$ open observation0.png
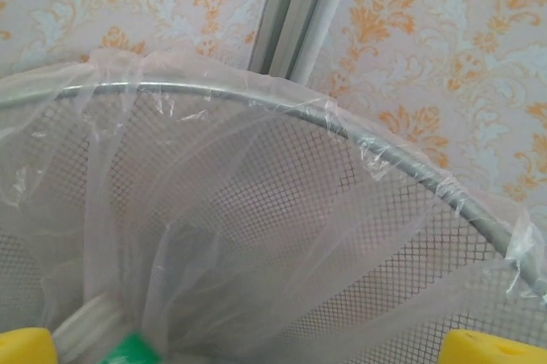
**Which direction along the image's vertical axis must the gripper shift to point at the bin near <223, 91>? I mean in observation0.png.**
up

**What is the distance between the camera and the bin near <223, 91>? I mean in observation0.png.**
~0.165 metres

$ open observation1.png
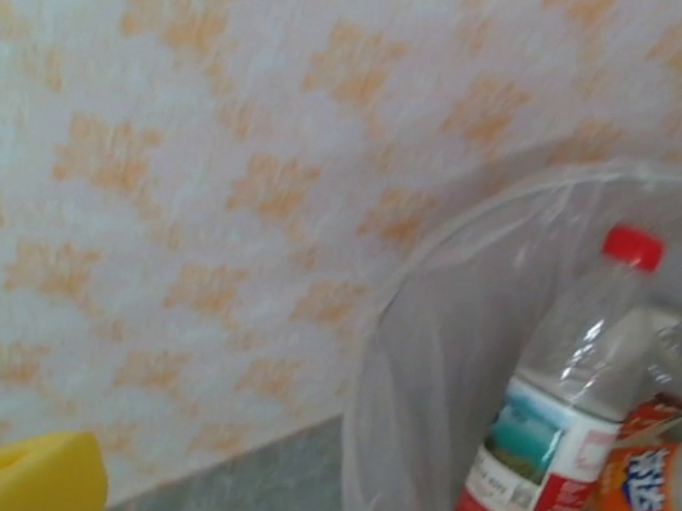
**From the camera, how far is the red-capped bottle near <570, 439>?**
~0.319 metres

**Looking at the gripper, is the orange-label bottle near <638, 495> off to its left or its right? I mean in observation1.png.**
right

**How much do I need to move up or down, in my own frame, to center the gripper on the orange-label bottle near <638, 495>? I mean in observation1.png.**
0.200 metres down

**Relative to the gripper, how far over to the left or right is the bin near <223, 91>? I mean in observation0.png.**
0.010 metres to the left

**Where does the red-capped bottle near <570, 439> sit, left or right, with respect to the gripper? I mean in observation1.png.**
right

